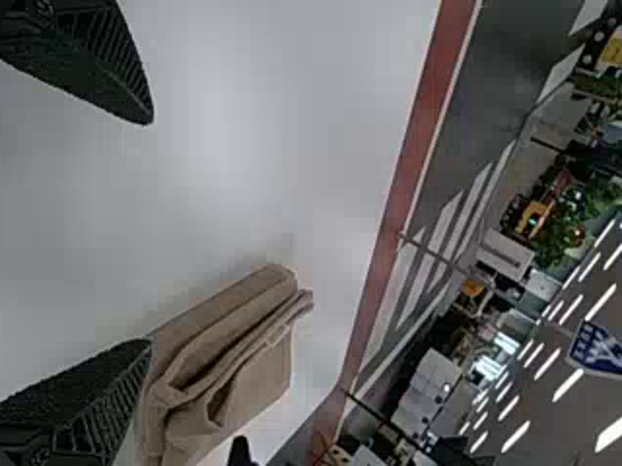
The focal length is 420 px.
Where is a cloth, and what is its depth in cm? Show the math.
Position in the image: (222, 364)
Edges: (136, 427), (309, 292)
Apparent size = sqrt((309 - 136)^2 + (427 - 292)^2) = 219 px
Real size ≈ 19.7 cm
Distance = focal length * real size / apparent size = 420 * 19.7 / 219 = 37.8 cm
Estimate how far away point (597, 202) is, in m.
8.043
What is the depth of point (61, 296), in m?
0.242
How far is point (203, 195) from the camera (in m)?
0.294
